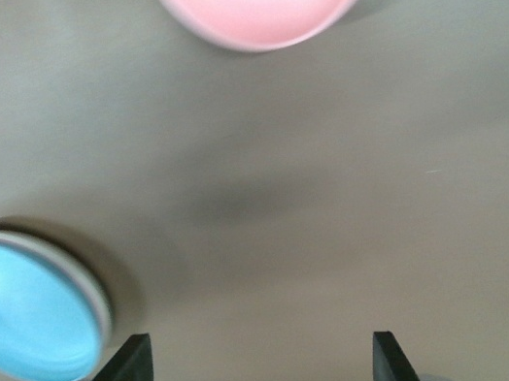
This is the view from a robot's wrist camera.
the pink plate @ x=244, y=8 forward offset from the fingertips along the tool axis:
10.9 centimeters
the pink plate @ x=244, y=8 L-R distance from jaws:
Left 1.8 centimeters
